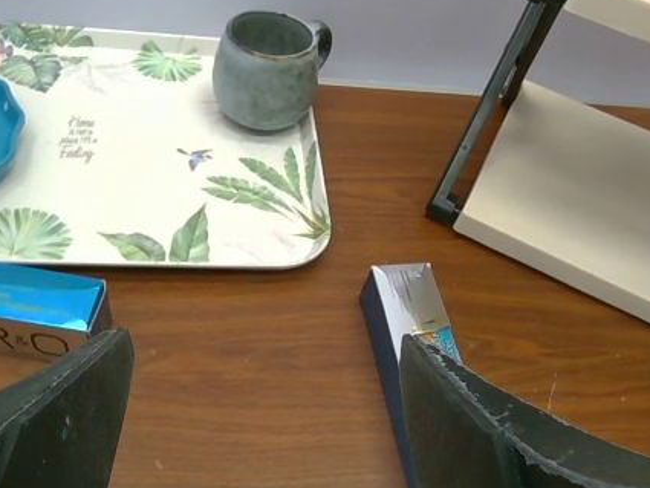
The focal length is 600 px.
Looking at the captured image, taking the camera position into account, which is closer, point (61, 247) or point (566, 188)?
point (61, 247)

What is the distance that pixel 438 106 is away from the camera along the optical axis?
0.654 m

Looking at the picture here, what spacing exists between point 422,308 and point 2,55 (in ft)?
1.568

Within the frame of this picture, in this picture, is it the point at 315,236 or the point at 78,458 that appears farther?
the point at 315,236

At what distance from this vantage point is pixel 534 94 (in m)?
0.650

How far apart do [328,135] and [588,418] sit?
33.7 cm

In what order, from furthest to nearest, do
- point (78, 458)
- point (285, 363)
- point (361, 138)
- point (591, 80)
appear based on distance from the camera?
point (591, 80), point (361, 138), point (285, 363), point (78, 458)

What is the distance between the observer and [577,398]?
0.446m

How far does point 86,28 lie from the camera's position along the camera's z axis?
24.02 inches

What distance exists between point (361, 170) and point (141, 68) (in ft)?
0.815

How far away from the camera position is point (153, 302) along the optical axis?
0.433m

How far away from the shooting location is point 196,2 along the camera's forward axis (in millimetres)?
603

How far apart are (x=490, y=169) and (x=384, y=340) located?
0.224 m

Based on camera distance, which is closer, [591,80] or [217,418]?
[217,418]

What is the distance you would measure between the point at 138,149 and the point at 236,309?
18.4cm

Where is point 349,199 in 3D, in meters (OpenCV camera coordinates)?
(0.021, -0.040, 0.538)

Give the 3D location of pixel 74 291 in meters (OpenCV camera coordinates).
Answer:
(-0.160, 0.030, 0.372)

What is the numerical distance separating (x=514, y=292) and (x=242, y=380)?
0.785 ft

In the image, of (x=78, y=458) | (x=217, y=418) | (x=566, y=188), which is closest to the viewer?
(x=78, y=458)

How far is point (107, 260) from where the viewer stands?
17.19 inches

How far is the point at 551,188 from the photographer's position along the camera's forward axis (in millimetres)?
553

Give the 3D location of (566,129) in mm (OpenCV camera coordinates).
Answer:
(245, -117, 618)

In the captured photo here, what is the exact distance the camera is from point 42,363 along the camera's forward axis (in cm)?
38.9
